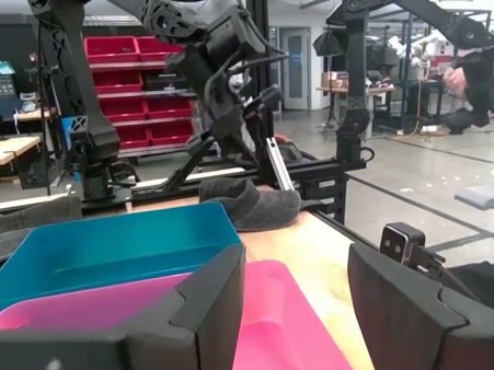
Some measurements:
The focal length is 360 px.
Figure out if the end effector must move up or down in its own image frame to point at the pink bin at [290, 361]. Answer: Down.
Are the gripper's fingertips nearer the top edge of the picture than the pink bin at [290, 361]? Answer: Yes.
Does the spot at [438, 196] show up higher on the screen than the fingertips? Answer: Yes.
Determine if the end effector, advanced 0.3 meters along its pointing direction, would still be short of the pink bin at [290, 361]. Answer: No.
